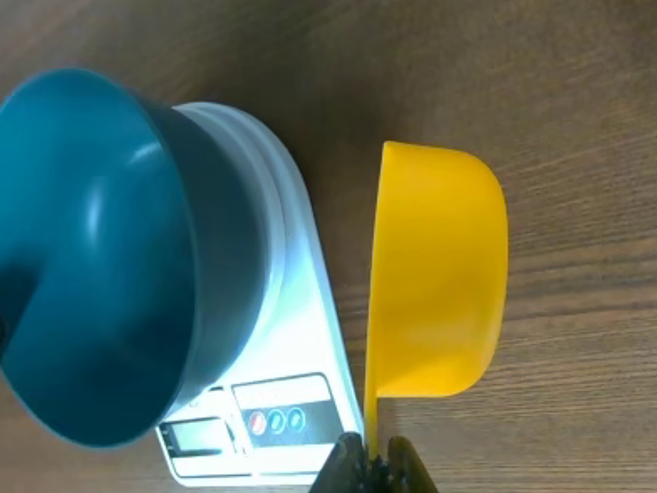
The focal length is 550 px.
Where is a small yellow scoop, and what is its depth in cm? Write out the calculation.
Location: (438, 297)
Endpoints: (371, 299), (503, 308)
Apparent size = √((503 − 371)² + (308 − 299)²) = 132 px
Actual size ≈ 2.8 cm
Depth = focal length × actual size ÷ apparent size = 550 × 2.8 ÷ 132 = 11.7 cm
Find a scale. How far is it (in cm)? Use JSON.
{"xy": [250, 436], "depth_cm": 31.2}
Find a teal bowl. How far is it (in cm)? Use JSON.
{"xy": [116, 254], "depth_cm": 32.2}
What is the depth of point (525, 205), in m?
0.245
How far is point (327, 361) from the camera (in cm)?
27.7
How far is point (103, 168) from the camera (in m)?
0.303
